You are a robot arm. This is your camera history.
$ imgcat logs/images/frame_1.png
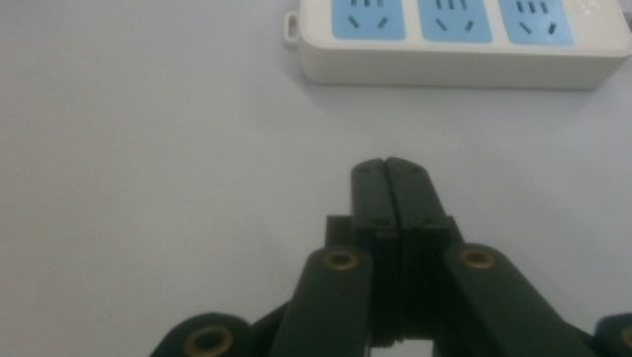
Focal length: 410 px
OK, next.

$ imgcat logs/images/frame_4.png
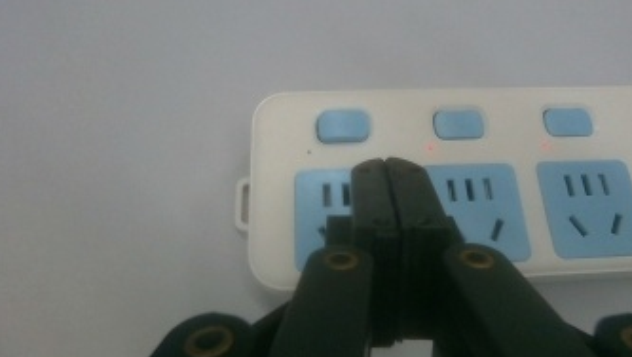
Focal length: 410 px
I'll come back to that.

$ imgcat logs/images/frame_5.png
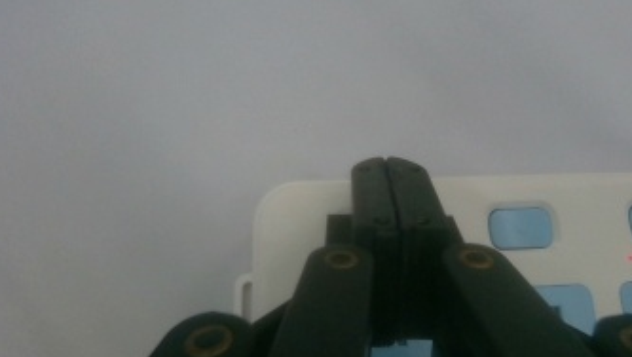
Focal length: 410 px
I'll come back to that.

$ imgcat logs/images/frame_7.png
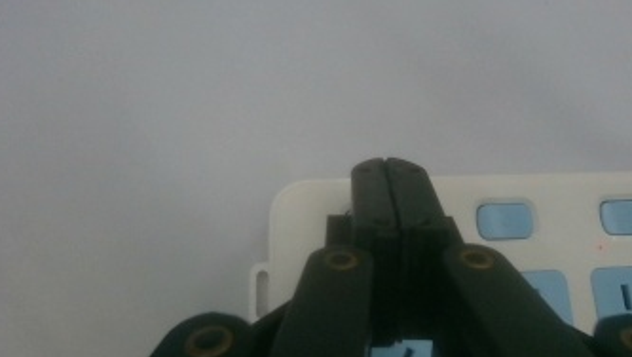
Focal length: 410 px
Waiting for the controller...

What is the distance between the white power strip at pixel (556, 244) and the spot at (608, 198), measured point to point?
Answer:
I get 0.025 metres.
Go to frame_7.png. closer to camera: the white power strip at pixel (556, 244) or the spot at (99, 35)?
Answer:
the white power strip at pixel (556, 244)
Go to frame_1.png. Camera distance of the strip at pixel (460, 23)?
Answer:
Roughly 0.193 metres from the viewpoint.
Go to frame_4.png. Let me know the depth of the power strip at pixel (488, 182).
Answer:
About 0.139 metres.
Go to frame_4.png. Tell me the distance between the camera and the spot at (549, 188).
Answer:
Its depth is about 0.138 metres.
